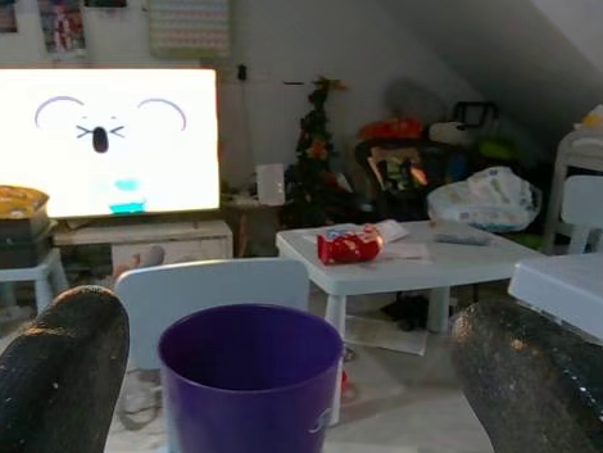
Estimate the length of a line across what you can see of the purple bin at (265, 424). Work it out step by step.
True size: about 23.5 cm
Edge pixels: (168, 405), (324, 436)
Apparent size = sqrt((324 - 168)^2 + (436 - 405)^2) = 159 px
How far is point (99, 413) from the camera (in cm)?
8.3
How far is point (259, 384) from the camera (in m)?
0.913
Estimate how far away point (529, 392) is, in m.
0.077
